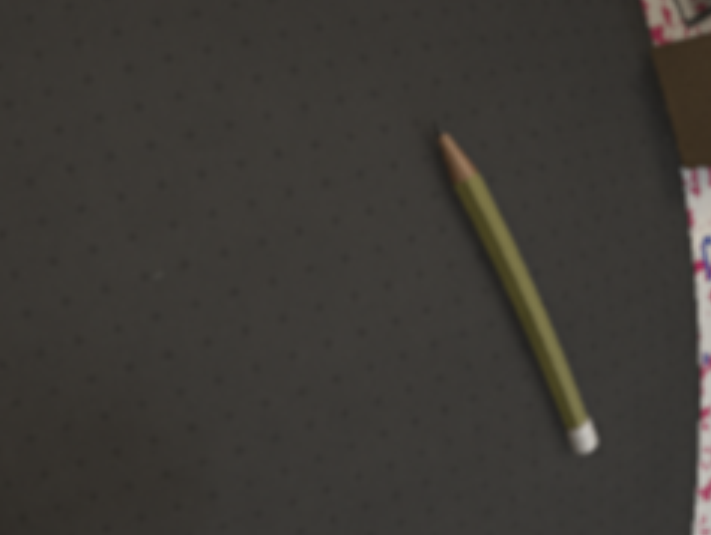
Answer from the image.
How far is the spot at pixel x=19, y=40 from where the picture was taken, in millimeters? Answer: Measured from the camera, the spot at pixel x=19, y=40 is 120 millimetres away.
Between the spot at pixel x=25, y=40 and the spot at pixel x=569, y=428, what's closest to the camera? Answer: Of the spot at pixel x=25, y=40 and the spot at pixel x=569, y=428, nearest the camera position is the spot at pixel x=25, y=40.
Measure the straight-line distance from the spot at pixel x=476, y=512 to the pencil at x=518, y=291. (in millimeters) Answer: The direct distance between the spot at pixel x=476, y=512 and the pencil at x=518, y=291 works out to 68 millimetres.
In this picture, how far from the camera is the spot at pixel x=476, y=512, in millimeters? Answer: The spot at pixel x=476, y=512 sits 176 millimetres from the camera.
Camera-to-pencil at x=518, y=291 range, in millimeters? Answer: Looking through the camera, the pencil at x=518, y=291 is about 167 millimetres away.
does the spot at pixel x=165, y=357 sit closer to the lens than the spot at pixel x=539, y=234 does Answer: Yes.
